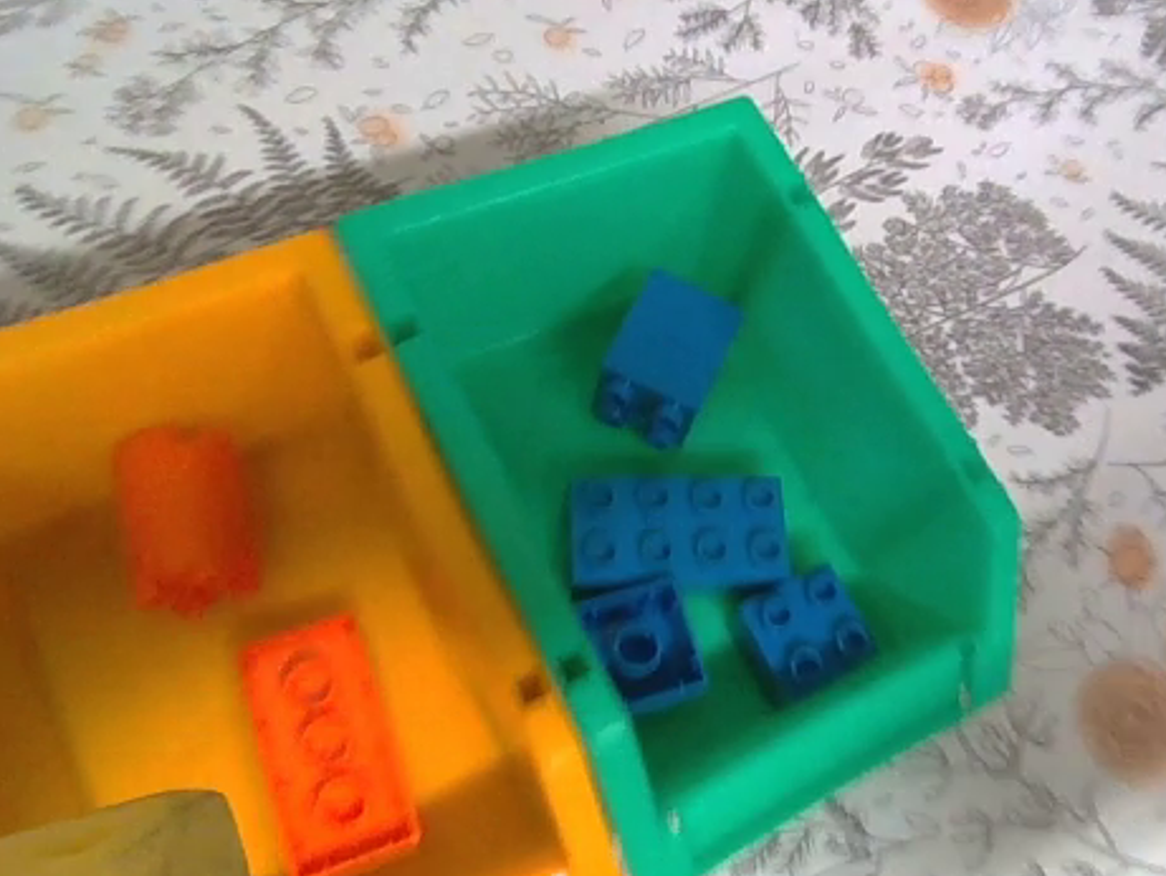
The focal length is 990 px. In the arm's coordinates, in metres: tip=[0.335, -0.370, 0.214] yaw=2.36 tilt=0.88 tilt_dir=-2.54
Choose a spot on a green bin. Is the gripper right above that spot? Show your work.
Green bin: pixel (906, 403)
Where the gripper would land: (592, 866)
Error right in the image: about 0.074 m
Error up in the image: about 0.110 m
Image right, in the arm's axes = (cos(yaw), sin(yaw)) = (cos(2.36), sin(2.36)) = (-0.710, 0.704)
Image up, in the arm's axes = (-sin(yaw), cos(yaw)) = (-0.704, -0.710)
Move = error right * image right + error up * image up = 0.074 * (-0.710, 0.704) + 0.110 * (-0.704, -0.710) = (-0.130, -0.026) m
Goal = tip + move = (0.335, -0.370) + (-0.130, -0.026) = (0.205, -0.396) m
Length of the move = sqrt((-0.130)^2 + (-0.026)^2) = 0.133 m
Lined up (within 0.02 m)? 0.133 >= 0.02, so no
